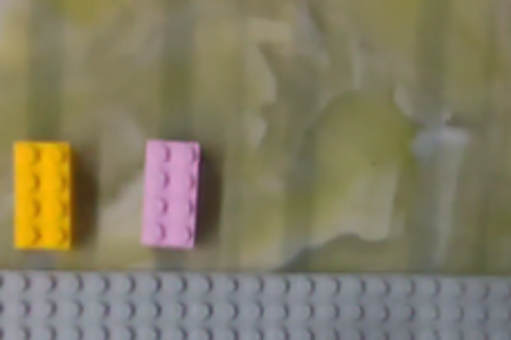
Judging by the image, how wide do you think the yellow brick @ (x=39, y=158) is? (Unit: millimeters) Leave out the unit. 16
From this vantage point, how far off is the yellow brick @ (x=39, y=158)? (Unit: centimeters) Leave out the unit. 30.0
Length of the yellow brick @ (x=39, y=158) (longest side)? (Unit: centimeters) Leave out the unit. 3.1
